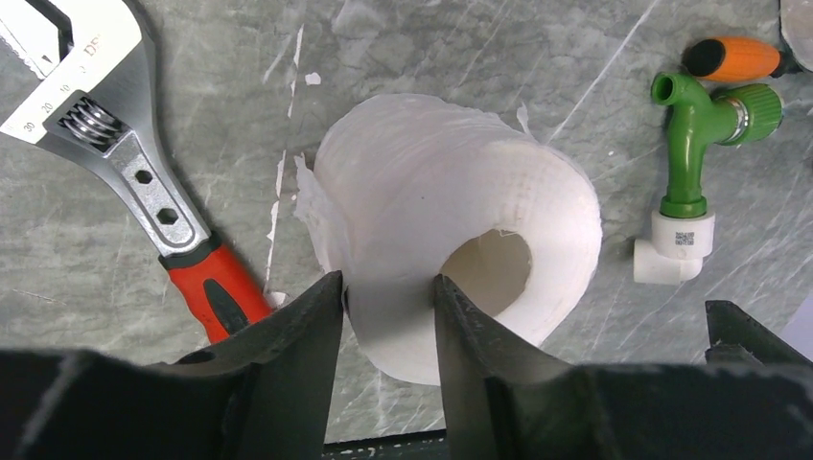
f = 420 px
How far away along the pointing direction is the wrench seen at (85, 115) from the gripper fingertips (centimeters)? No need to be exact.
around 6 cm
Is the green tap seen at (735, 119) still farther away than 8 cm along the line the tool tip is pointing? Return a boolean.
true
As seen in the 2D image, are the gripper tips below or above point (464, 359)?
above
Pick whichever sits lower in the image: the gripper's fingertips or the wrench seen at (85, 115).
the gripper's fingertips
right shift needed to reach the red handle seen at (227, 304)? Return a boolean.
false
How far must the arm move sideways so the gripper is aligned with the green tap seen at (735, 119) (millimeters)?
217 mm to the right
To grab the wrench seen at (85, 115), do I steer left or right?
left
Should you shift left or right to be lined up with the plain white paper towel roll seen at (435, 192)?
right
